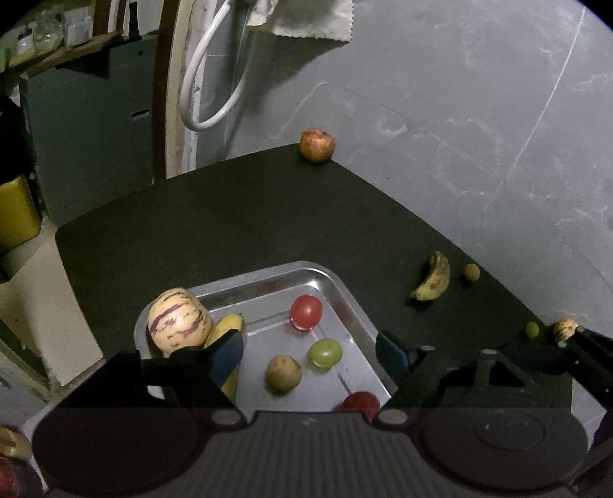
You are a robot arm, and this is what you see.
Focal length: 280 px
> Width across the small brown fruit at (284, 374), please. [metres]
0.028 m
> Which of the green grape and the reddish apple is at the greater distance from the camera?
the reddish apple
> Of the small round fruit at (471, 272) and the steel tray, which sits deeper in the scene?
the small round fruit
